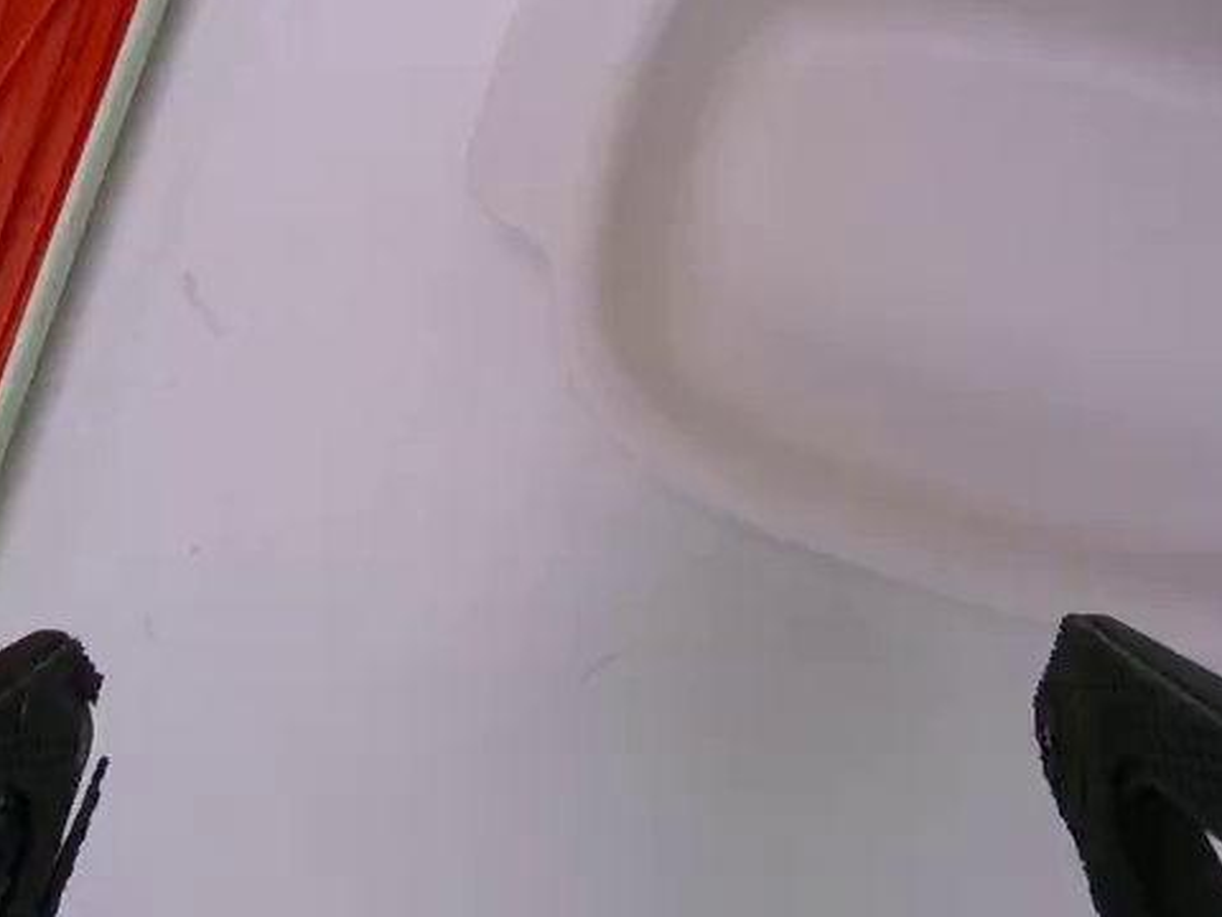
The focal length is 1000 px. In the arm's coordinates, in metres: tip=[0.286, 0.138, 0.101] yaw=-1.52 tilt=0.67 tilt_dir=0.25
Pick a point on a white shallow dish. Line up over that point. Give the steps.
White shallow dish: pixel (943, 192)
Going straight down, the gripper lands at: (666, 591)
Error right in the image ≈ 0.068 m
Error up in the image ≈ 0.091 m
Image right, in the arm's axes = (cos(yaw), sin(yaw)) = (cos(-1.52), sin(-1.52)) = (0.051, -0.999)
Image up, in the arm's axes = (-sin(yaw), cos(yaw)) = (0.999, 0.051)
Move = error right × image right + error up × image up = 0.068 × (0.051, -0.999) + 0.091 × (0.999, 0.051) = (0.094, -0.063) m
New position = tip + move = (0.286, 0.138) + (0.094, -0.063) = (0.380, 0.075) m
Distance to move = √(0.094² + (-0.063)²) = 0.113 m
Lined up before the move (within 0.02 m)? 0.113 ≥ 0.02, so no
